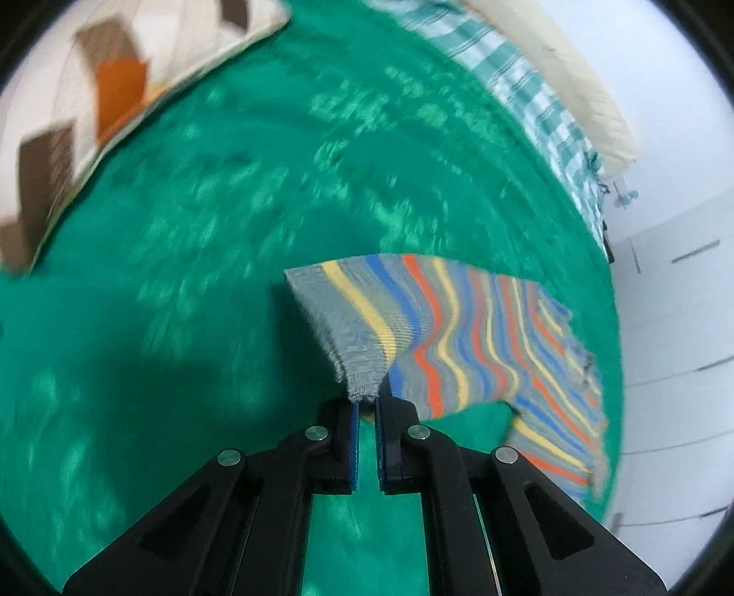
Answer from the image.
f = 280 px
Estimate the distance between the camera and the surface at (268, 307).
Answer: Around 14.5 cm.
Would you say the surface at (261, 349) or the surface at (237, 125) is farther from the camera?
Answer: The surface at (237, 125).
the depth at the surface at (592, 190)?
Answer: Around 109.1 cm.
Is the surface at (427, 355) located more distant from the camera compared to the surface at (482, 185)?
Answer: Nope.
